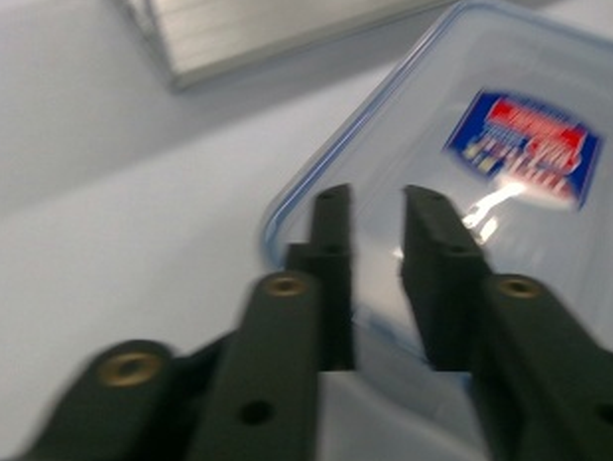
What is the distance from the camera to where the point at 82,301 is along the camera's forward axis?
0.198 metres

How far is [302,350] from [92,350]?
0.154m

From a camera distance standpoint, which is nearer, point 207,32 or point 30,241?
point 30,241

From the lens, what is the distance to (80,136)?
0.835 feet

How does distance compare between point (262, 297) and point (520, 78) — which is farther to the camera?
point (520, 78)

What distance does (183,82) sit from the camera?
268 mm

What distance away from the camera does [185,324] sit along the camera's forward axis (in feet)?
0.622

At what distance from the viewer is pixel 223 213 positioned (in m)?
0.223

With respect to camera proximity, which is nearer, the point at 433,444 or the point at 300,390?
the point at 300,390

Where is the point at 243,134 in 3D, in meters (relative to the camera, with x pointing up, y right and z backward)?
(0.056, -0.036, -0.255)

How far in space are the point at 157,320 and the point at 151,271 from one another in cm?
2.6

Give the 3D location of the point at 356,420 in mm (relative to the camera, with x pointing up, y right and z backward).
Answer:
(-74, 20, -166)

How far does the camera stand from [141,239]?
8.48 inches

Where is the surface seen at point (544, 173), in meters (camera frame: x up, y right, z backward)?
(0.020, 0.085, -0.145)

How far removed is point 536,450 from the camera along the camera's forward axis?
5.2 centimetres

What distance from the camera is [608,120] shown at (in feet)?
0.528

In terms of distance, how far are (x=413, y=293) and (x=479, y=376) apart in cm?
2.7

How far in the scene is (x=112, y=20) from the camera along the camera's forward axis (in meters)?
0.318

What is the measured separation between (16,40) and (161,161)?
154 mm

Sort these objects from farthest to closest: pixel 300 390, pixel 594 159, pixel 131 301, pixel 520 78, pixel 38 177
pixel 38 177
pixel 131 301
pixel 520 78
pixel 594 159
pixel 300 390

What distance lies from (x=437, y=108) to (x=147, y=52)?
8.54 inches

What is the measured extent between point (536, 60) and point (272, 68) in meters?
0.167

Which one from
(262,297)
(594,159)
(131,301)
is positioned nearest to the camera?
(262,297)
